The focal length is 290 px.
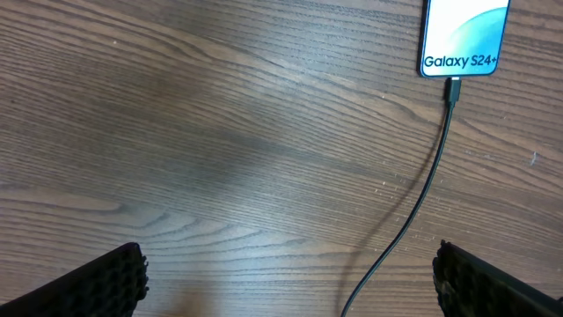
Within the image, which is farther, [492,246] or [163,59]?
[492,246]

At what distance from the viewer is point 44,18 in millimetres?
215

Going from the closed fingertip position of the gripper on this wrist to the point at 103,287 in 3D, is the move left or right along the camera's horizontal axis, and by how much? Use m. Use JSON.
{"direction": "left", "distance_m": 0.045}

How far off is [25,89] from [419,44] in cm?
33.4

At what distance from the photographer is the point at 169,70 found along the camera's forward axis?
0.236m

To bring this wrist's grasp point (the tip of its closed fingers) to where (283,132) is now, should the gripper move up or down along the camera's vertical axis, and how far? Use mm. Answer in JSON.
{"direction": "up", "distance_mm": 58}

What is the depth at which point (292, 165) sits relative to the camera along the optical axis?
0.903ft

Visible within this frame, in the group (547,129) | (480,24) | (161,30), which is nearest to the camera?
(161,30)

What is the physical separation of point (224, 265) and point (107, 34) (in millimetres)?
237

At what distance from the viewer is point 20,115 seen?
0.233 meters

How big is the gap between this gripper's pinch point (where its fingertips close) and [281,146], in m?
0.179

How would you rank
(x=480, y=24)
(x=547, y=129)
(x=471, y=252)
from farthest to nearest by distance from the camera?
(x=471, y=252) > (x=547, y=129) > (x=480, y=24)

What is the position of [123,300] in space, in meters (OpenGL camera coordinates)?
(-0.046, -0.041, -0.083)

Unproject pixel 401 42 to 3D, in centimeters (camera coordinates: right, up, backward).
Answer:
(10.6, 10.3, -25.2)

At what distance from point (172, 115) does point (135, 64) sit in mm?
49

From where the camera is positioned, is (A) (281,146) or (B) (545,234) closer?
(A) (281,146)

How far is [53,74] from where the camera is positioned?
22.6 centimetres

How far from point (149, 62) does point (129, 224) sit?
0.152m

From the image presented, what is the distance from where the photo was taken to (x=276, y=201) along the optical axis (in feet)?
0.935

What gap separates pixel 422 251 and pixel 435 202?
6.3 centimetres

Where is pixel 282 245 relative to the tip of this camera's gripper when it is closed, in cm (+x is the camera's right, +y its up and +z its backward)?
(0.2, -5.7, -20.7)

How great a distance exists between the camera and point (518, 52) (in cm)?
26.9

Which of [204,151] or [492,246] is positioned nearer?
[204,151]

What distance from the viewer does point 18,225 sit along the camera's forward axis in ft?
0.855

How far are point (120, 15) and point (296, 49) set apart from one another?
14.0 centimetres

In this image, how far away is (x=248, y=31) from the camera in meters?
0.234

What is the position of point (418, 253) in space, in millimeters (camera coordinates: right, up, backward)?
(157, -108, -328)
